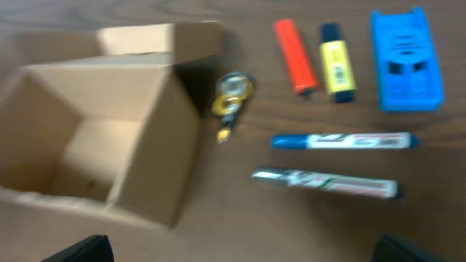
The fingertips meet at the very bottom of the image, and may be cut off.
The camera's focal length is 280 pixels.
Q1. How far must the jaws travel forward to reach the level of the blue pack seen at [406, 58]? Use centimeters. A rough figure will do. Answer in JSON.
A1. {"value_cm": 23}

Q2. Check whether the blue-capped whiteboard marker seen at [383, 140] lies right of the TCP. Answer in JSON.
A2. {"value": true}

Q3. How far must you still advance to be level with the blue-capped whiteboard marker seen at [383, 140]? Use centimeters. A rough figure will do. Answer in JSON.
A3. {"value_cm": 18}

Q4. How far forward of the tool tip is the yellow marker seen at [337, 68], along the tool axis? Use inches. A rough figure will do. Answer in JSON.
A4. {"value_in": 10}

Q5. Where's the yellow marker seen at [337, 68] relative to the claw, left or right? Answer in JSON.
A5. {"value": "right"}

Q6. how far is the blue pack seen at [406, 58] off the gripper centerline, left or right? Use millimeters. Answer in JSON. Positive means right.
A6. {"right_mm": 174}

